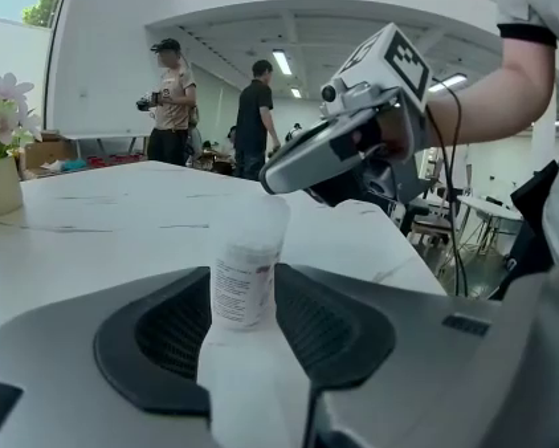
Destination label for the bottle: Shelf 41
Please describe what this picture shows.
A gripper with black jaws holds a translucent white bottle near a white table, while a person's arm operates another gripper device and other people stand in the background of a bright room.

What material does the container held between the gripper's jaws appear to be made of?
Translucent plastic

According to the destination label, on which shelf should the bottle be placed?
The bottle should be placed on shelf 41.

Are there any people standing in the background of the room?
Yes, there are.

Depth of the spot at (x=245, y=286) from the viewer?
12.5 cm or so.

